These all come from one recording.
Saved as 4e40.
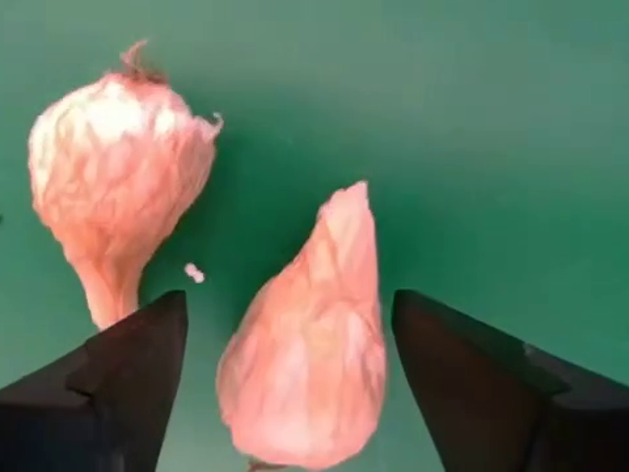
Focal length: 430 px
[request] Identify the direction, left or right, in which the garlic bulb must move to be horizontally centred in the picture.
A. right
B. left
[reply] A.
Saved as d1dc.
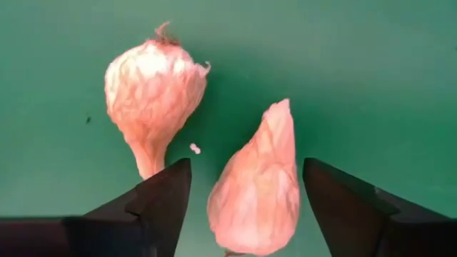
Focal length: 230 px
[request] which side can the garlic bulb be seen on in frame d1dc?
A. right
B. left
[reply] B.
